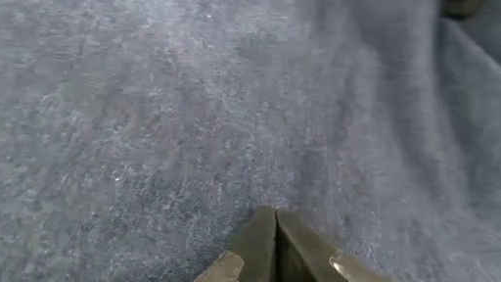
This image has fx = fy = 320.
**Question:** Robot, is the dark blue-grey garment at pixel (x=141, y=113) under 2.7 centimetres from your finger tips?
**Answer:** No

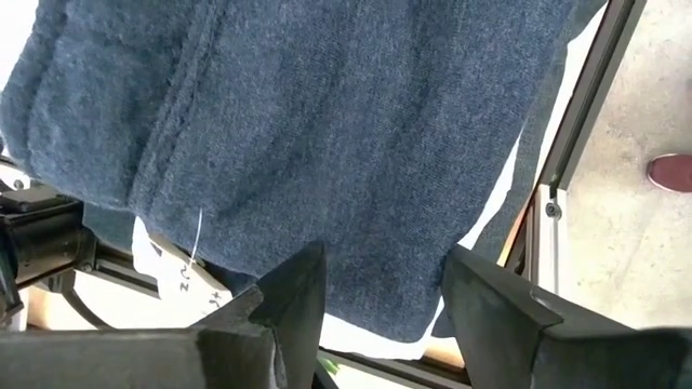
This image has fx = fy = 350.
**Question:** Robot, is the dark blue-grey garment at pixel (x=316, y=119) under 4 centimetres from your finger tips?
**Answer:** No

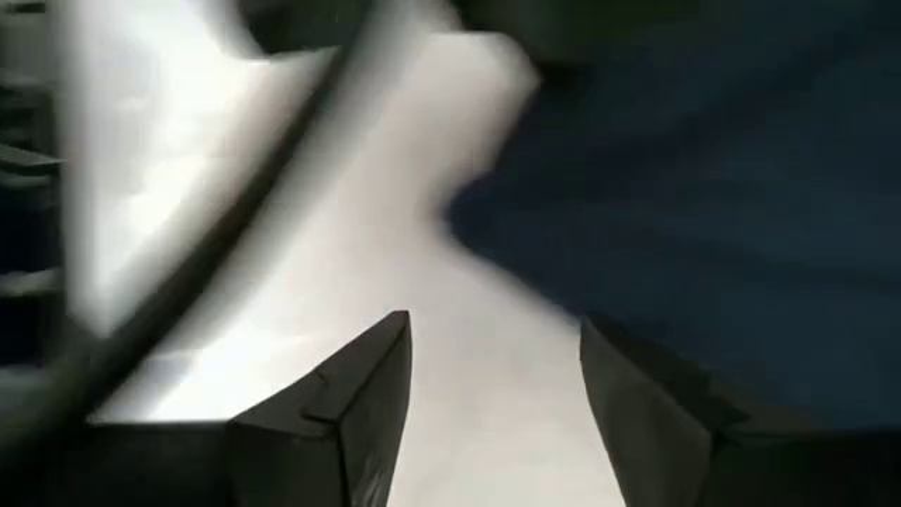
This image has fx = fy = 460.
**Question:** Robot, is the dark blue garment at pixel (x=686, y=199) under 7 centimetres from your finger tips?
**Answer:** No

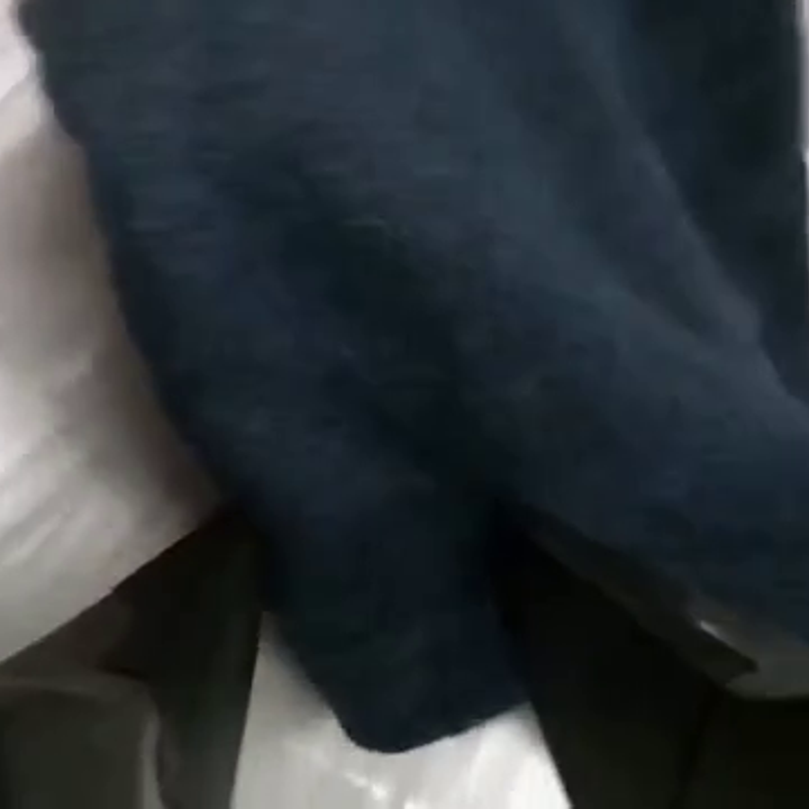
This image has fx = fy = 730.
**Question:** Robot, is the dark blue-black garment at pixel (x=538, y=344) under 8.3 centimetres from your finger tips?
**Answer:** Yes

